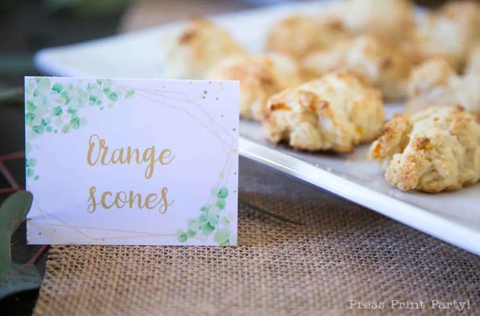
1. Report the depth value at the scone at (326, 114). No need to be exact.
0.37 m
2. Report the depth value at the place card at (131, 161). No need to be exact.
0.32 m
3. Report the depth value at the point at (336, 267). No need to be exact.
0.32 m
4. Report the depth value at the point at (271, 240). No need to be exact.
0.33 m
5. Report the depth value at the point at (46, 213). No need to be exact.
0.32 m
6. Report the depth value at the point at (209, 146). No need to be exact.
0.32 m
